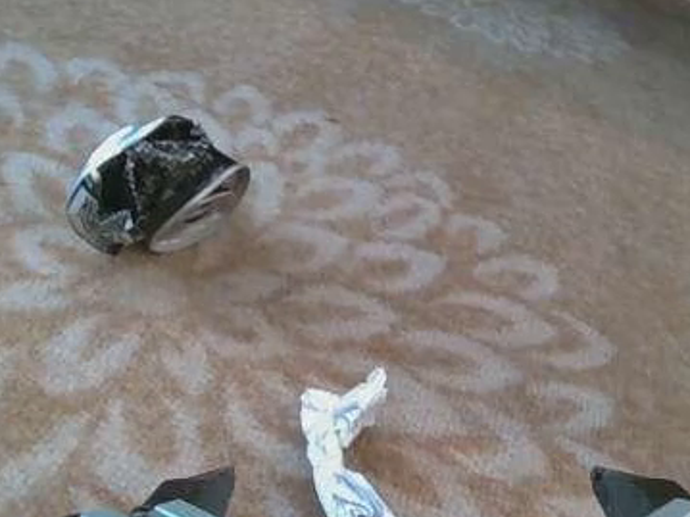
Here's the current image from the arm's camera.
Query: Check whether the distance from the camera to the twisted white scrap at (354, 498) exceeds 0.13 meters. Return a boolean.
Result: True
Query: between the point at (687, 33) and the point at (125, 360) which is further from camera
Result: The point at (687, 33)
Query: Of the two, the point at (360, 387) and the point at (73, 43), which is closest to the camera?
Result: The point at (360, 387)
